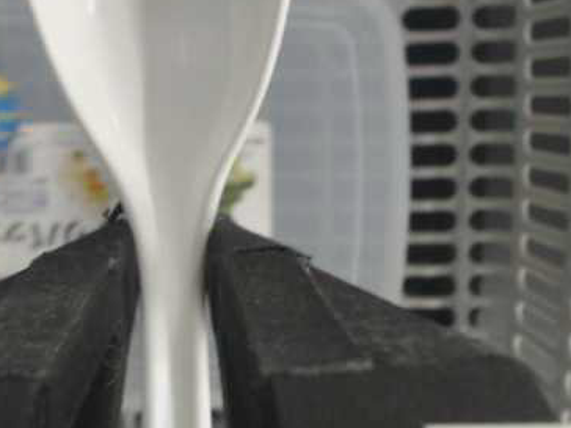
* **which nearer the spot at 68,177 vs the spot at 509,168:** the spot at 68,177
* **camera range to the spot at 493,259:** 46 cm
* **more remote of the spot at 405,201 and the spot at 450,295:** the spot at 450,295
* **the spot at 407,267 camera depth:** 46 cm
* **distance from camera to the spot at 292,166:** 36 cm
* **measured distance the spot at 509,168 to the spot at 68,177:** 20 cm
